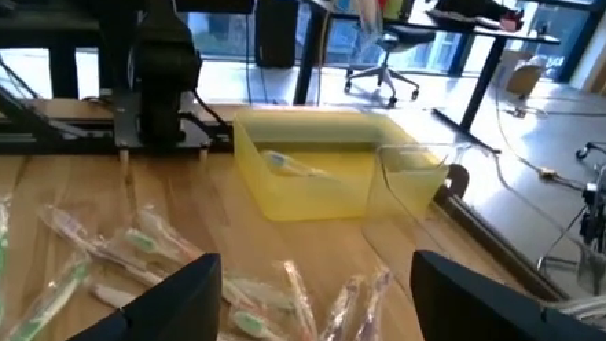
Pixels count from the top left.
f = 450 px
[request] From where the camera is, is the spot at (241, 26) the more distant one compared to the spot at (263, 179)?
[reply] yes
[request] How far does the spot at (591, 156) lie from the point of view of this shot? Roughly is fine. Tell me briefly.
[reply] 329 cm from the camera.
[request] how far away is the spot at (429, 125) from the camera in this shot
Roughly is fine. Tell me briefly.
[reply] Depth: 337 cm.
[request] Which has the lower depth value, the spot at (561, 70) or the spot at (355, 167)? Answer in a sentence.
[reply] I'd say the spot at (355, 167).
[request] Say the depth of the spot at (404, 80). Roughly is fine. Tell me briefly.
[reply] Close to 392 cm.
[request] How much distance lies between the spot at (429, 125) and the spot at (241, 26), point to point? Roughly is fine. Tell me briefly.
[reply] About 168 cm apart.
